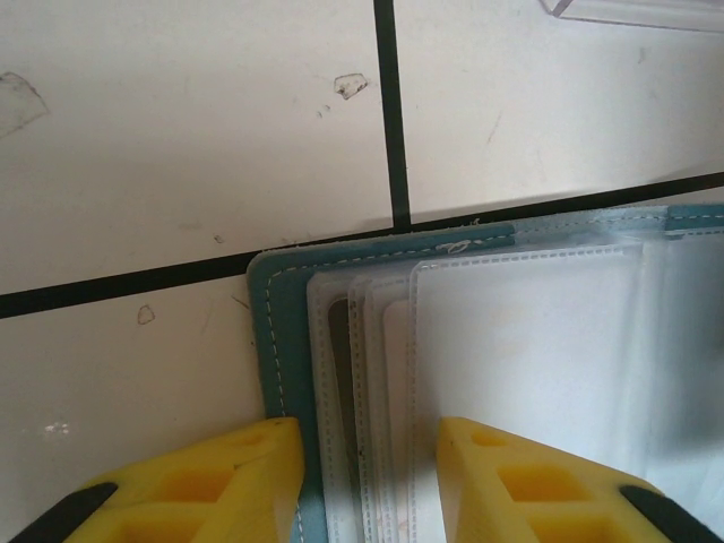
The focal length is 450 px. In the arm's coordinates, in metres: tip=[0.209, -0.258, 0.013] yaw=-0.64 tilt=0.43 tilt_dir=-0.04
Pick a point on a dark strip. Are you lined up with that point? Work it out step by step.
Dark strip: at (337, 362)
Spot straight below the gripper: (366, 437)
Gap right in the image ≈ -0.007 m
Gap up in the image ≈ 0.017 m
Image right, in the arm's axes = (cos(yaw), sin(yaw)) = (cos(-0.64), sin(-0.64)) = (0.802, -0.597)
Image up, in the arm's axes = (-sin(yaw), cos(yaw)) = (0.597, 0.802)
Move = gap right * image right + gap up * image up = -0.007 * (0.802, -0.597) + 0.017 * (0.597, 0.802) = (0.005, 0.018) m
Goal = tip + move = (0.209, -0.258) + (0.005, 0.018) = (0.214, -0.240) m
Distance to move = sqrt(0.005^2 + 0.018^2) = 0.019 m
Lined up (within 0.02 m)? 0.019 < 0.02, so yes
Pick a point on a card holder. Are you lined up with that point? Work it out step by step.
Card holder: at (277, 341)
Spot straight below the gripper: (366, 437)
Gap right in the image ≈ -0.017 m
Gap up in the image ≈ 0.022 m
Image right, in the arm's axes = (cos(yaw), sin(yaw)) = (cos(-0.64), sin(-0.64)) = (0.802, -0.597)
Image up, in the arm's axes = (-sin(yaw), cos(yaw)) = (0.597, 0.802)
Move = gap right * image right + gap up * image up = -0.017 * (0.802, -0.597) + 0.022 * (0.597, 0.802) = (-0.001, 0.028) m
Goal = tip + move = (0.209, -0.258) + (-0.001, 0.028) = (0.208, -0.230) m
Distance to move = sqrt((-0.001)^2 + 0.028^2) = 0.028 m
Lined up (within 0.02 m)? 0.028 >= 0.02, so no
